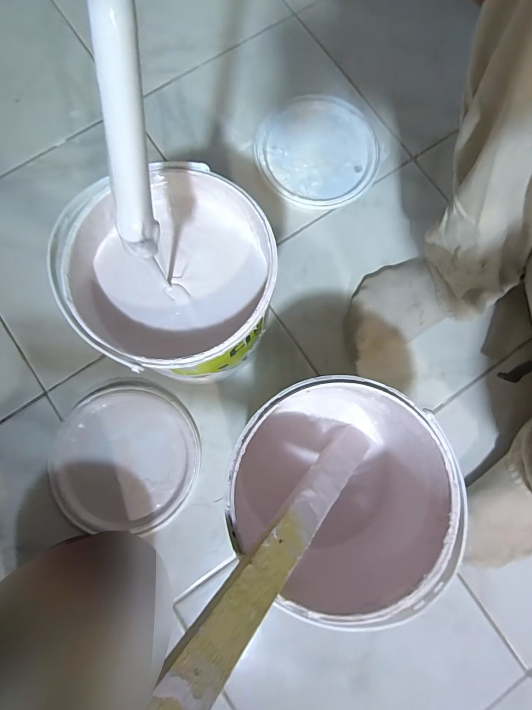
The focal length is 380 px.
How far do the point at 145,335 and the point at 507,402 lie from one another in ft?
1.507

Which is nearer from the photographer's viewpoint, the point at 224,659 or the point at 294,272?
the point at 224,659

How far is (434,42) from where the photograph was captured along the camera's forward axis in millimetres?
556

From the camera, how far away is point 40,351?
1.554ft

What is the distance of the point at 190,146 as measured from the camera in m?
0.534

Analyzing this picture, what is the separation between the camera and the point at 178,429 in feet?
1.521

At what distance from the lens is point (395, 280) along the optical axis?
47.9 cm

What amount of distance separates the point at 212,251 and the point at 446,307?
0.916ft

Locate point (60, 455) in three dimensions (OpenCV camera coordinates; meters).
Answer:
(-0.253, 0.123, 0.461)

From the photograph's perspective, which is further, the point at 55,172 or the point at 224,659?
the point at 55,172

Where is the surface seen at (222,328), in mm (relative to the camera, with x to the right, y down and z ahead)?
(-41, -25, 357)

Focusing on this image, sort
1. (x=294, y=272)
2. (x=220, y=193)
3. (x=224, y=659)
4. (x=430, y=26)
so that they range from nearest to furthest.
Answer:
(x=224, y=659), (x=220, y=193), (x=294, y=272), (x=430, y=26)

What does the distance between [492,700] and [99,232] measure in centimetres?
65.8

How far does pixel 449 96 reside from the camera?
53.9 cm

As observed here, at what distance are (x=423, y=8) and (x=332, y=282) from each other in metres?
0.449

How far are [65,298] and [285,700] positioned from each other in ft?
1.607

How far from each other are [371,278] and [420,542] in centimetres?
31.3

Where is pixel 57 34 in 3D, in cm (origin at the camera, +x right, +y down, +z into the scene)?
(-31.9, -48.9, 57.4)

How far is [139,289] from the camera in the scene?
0.357m

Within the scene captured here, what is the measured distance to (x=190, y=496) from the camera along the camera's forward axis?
0.453 meters

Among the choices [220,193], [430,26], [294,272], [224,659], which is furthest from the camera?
[430,26]

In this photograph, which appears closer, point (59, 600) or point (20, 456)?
point (59, 600)

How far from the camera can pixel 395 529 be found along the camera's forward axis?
36.6 centimetres
